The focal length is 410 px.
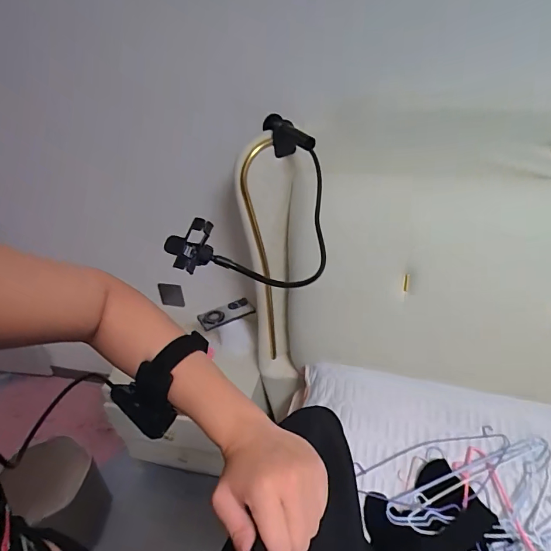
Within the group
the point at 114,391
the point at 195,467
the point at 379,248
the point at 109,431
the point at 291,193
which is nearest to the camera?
the point at 114,391

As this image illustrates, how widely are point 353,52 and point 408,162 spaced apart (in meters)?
0.488

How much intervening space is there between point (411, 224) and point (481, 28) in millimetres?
628

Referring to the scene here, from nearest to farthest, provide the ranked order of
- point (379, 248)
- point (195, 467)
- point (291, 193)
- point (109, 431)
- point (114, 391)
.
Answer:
point (114, 391), point (291, 193), point (379, 248), point (195, 467), point (109, 431)

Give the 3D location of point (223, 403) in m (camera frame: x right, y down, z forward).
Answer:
(-0.047, 0.116, 0.372)

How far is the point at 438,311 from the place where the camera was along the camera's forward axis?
1101 millimetres

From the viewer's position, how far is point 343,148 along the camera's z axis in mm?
875

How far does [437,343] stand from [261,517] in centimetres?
95.6

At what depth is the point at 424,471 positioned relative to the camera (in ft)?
2.805

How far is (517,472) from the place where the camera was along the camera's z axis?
85.3cm

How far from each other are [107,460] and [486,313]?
1343mm

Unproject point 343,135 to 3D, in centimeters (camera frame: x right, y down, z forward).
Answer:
(13.4, -27.9, 81.5)

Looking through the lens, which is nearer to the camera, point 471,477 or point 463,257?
point 471,477

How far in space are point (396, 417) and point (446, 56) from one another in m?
0.758

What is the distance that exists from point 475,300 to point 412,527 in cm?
56.5

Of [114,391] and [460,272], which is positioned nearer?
[114,391]

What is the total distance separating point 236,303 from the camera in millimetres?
1262

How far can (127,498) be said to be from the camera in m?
1.414

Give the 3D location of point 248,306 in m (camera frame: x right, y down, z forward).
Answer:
(-0.083, 0.094, 1.249)

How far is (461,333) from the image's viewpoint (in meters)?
1.087

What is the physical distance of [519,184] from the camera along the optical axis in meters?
0.882

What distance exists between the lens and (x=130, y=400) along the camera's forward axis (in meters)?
0.419
